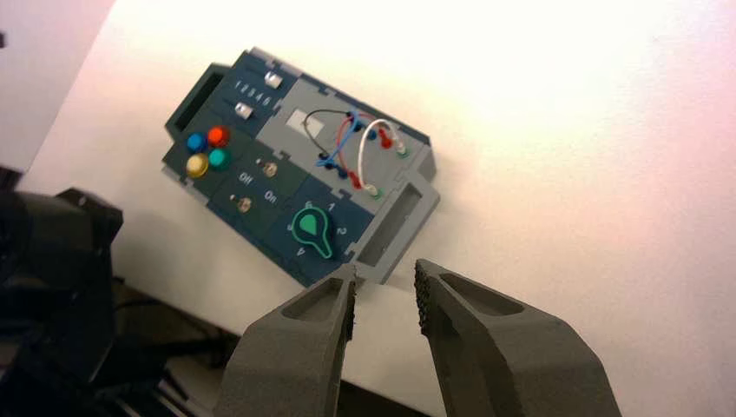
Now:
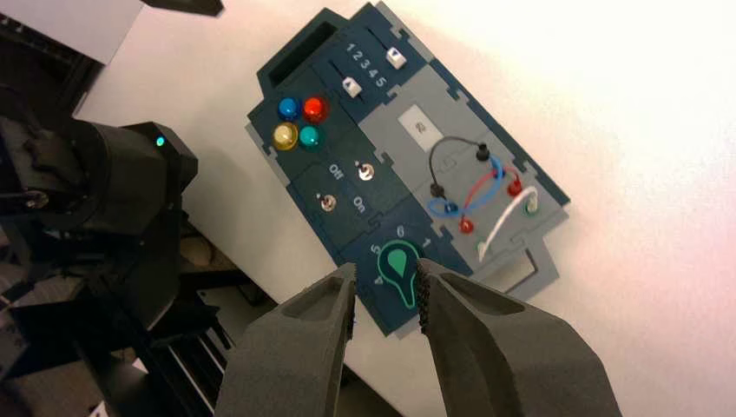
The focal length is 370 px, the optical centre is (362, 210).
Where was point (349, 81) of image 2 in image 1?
[240, 105]
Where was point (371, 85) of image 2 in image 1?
[259, 106]
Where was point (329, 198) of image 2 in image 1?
[244, 200]
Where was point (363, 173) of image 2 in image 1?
[268, 172]
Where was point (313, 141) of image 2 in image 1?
[221, 161]
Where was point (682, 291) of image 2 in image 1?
[546, 190]
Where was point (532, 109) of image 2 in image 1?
[395, 97]
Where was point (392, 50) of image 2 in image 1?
[269, 74]
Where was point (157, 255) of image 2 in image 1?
[92, 304]
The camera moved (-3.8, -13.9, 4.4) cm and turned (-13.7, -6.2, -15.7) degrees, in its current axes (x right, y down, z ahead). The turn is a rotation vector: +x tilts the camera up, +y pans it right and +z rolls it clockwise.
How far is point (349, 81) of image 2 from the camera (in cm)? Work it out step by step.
Match in image 1: (240, 105)
Lens distortion: small
Corrected for the turn = (240, 105) rotated by (13.7, 6.2, 15.7) degrees = (320, -22)
Shift in y = -22 - 81 = -103 px
Pixels from centre = -22 - 210 = -232 px
Depth = (focal length * move down - pixels from centre * move ahead) / shift = (370 * (-13.9) - (-232) * 4.4) / (-103) = (-5143 - (-1020.8)) / (-103) = -4122.2 / (-103) = 40.0 cm
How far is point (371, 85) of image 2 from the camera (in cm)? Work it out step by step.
Match in image 1: (259, 106)
Lens distortion: small
Corrected for the turn = (259, 106) rotated by (13.7, 6.2, 15.7) degrees = (339, -16)
Shift in y = -16 - 85 = -101 px
Pixels from centre = -16 - 210 = -226 px
Depth = (focal length * move down - pixels from centre * move ahead) / shift = (370 * (-13.9) - (-226) * 4.4) / (-101) = (-5143 - (-994.4)) / (-101) = -4148.6 / (-101) = 41.1 cm
